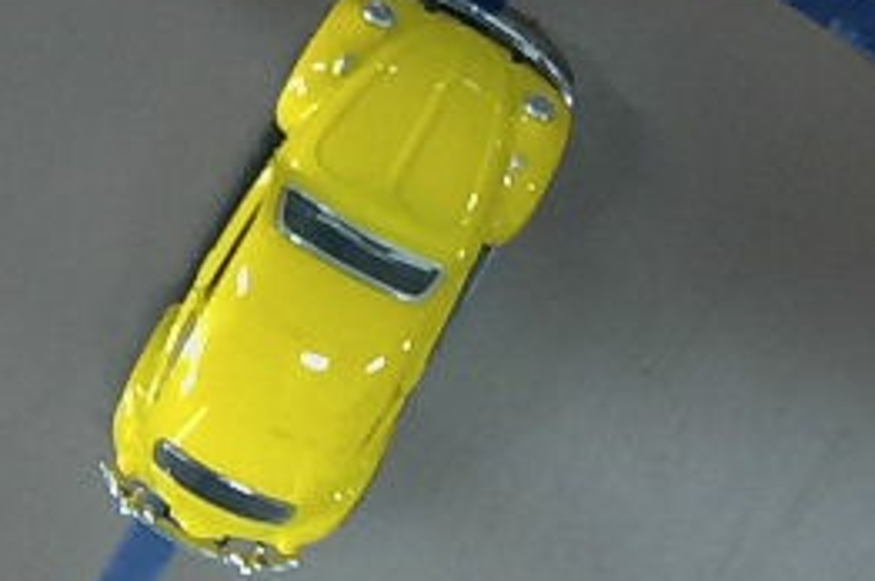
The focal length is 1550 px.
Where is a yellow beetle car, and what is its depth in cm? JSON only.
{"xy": [345, 275], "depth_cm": 25.7}
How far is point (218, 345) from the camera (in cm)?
25.8
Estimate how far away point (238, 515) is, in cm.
27.4
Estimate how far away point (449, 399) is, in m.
0.30
